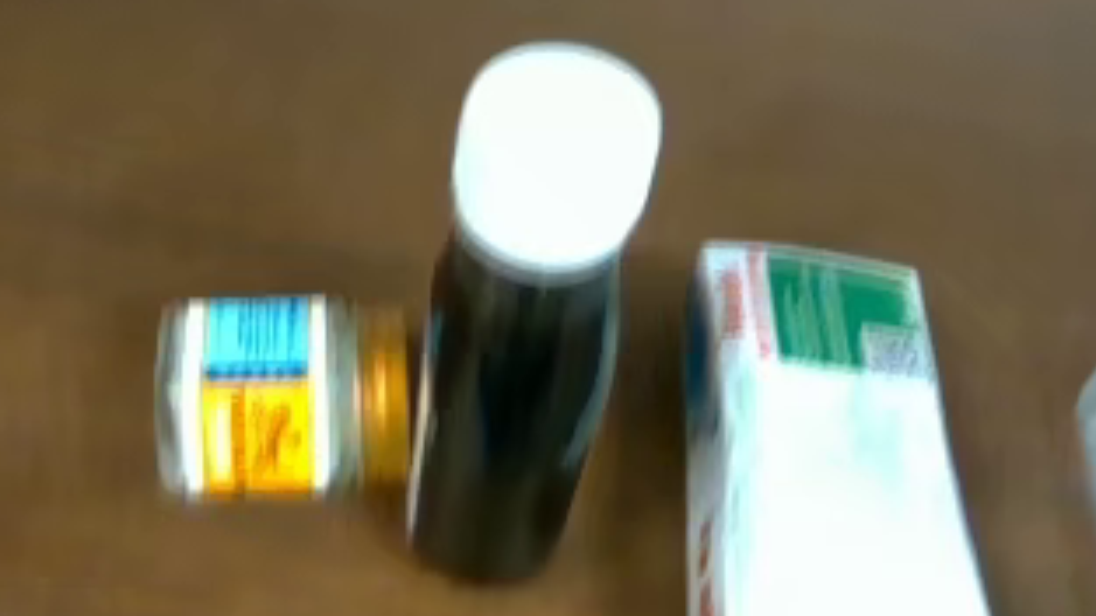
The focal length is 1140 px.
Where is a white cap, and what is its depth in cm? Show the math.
Position in the image: (562, 106)
Edges: (531, 274), (576, 47)
Span in pixels = √((576 − 531)² + (274 − 47)²) = 231 px
Real span ≈ 3.6 cm
Depth = focal length × real span / span in pixels = 1140 × 3.6 / 231 = 17.8 cm
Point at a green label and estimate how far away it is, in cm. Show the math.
Position in the image: (849, 306)
Edges: (776, 306), (922, 323)
Span in pixels = √((922 − 776)² + (323 − 306)²) = 147 px
Real span ≈ 3.4 cm
Depth = focal length × real span / span in pixels = 1140 × 3.4 / 147 = 26.4 cm
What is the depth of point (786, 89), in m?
0.356
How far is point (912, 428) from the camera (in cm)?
23.5
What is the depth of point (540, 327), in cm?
18.3
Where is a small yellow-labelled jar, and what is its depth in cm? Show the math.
Position in the image: (281, 421)
Edges: (283, 299), (283, 495)
Span in pixels = 495 − 299 = 196 px
Real span ≈ 4.0 cm
Depth = focal length × real span / span in pixels = 1140 × 4.0 / 196 = 23.3 cm
